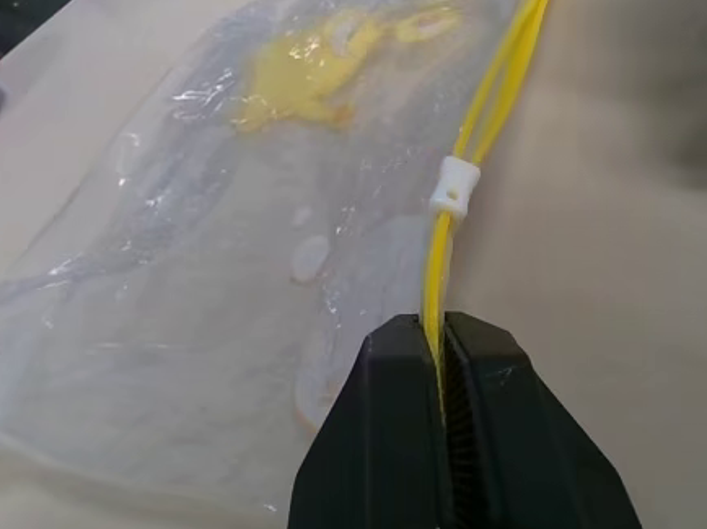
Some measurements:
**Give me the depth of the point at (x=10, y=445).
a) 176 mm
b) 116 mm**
a) 176 mm

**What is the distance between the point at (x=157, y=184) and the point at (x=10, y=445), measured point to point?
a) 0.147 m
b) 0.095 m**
b) 0.095 m

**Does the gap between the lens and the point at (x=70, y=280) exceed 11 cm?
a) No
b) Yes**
b) Yes

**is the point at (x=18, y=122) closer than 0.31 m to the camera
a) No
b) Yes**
a) No

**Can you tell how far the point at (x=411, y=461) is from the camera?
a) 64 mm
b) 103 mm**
a) 64 mm

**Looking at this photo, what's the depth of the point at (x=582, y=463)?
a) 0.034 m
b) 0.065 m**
b) 0.065 m

